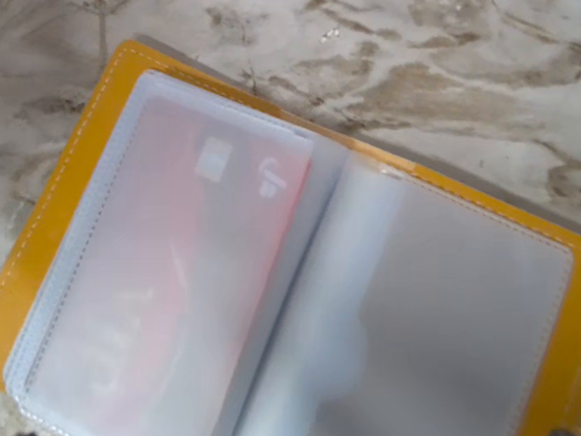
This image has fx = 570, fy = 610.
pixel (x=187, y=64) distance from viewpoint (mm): 175
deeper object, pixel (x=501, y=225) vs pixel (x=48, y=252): pixel (x=48, y=252)
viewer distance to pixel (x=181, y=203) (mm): 160
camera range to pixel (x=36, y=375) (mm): 163
